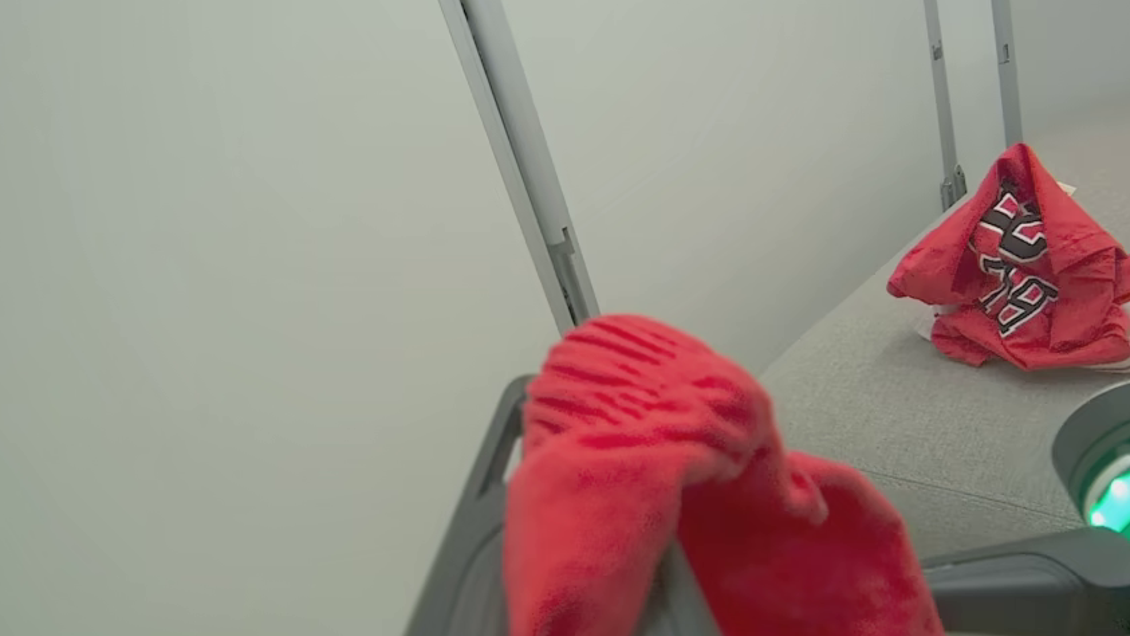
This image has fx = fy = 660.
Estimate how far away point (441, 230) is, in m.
0.687
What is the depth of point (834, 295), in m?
1.230
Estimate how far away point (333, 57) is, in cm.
59.9
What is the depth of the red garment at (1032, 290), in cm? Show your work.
True size: about 14.8 cm
Edges: (948, 217), (1117, 363)
Size in pixels = sqrt((1117 - 948)^2 + (363 - 217)^2) = 223 px
Depth = focal length * true size / size in pixels = 660 * 14.8 / 223 = 43.8 cm
